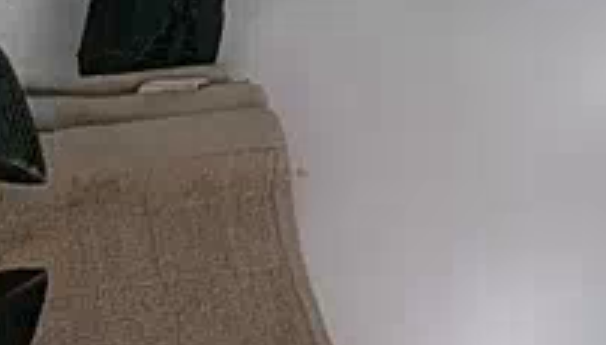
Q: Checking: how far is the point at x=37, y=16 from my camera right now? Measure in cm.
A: 28.7 centimetres
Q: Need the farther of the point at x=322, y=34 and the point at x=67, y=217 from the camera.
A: the point at x=322, y=34
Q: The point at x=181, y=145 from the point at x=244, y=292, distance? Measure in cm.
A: 6.4 centimetres
